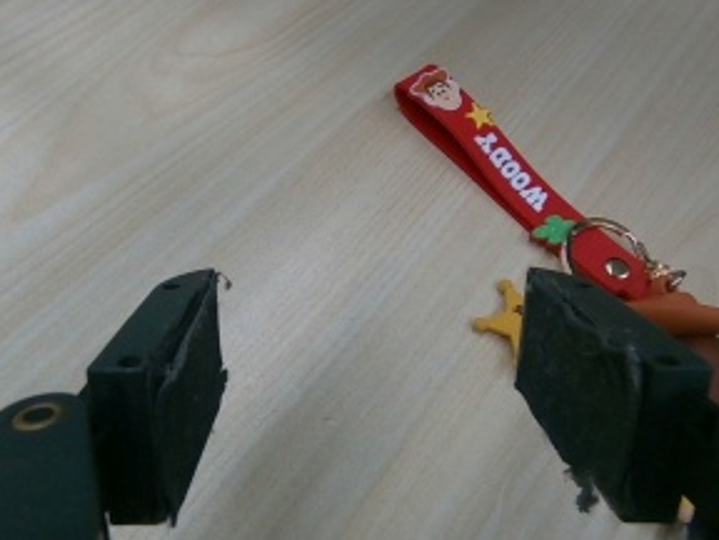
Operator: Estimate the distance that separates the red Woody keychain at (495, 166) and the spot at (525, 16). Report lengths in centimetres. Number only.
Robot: 9.4
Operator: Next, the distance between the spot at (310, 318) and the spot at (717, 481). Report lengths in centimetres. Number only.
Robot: 10.8
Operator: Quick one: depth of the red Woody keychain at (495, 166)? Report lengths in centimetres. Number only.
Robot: 18.3
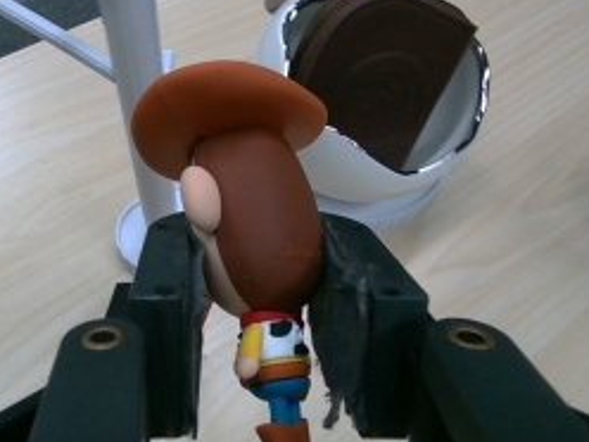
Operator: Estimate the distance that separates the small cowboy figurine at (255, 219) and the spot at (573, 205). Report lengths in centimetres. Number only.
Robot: 33.9
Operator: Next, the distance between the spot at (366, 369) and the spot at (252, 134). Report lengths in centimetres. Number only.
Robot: 4.7
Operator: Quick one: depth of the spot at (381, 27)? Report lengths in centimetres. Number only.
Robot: 25.9
